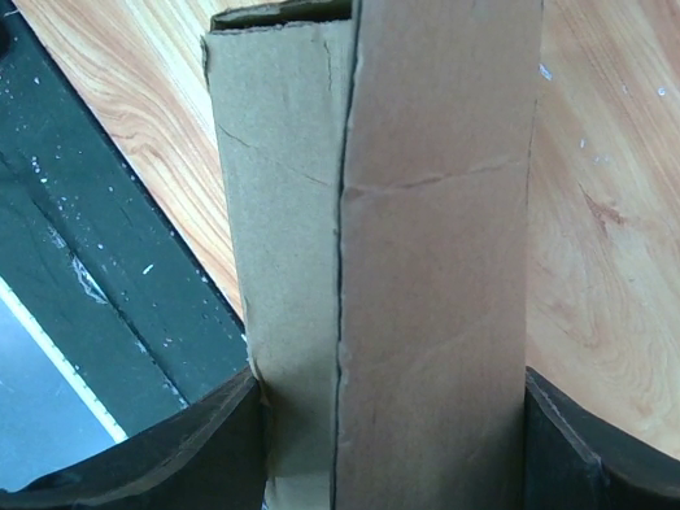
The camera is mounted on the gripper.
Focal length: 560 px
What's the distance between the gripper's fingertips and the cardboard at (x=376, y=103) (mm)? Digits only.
90
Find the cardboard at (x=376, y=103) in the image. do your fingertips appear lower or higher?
lower
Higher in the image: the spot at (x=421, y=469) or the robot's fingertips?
the robot's fingertips
